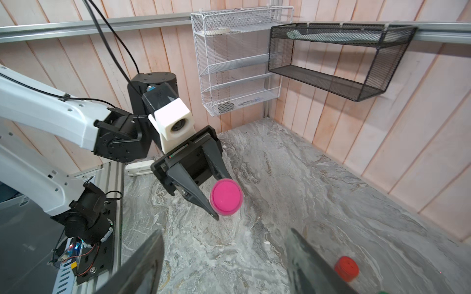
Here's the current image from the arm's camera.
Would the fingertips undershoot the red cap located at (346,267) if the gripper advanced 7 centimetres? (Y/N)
Y
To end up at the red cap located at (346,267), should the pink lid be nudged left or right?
right
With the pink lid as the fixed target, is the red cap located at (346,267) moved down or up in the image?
up
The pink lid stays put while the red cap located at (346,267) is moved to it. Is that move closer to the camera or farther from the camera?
closer
